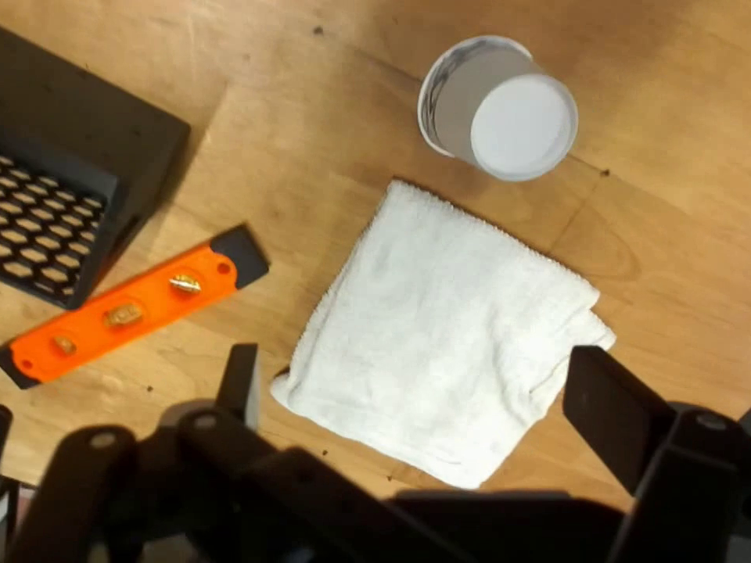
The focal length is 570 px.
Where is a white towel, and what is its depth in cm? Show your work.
Location: (451, 319)
Edges: (333, 284), (547, 408)
Apparent size = √((547 − 333)² + (408 − 284)²) = 247 px
True size ≈ 19.7 cm
Depth = focal length × true size / apparent size = 570 × 19.7 / 247 = 45.5 cm
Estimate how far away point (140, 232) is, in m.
0.41
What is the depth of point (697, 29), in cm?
34.4
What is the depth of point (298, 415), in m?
0.48
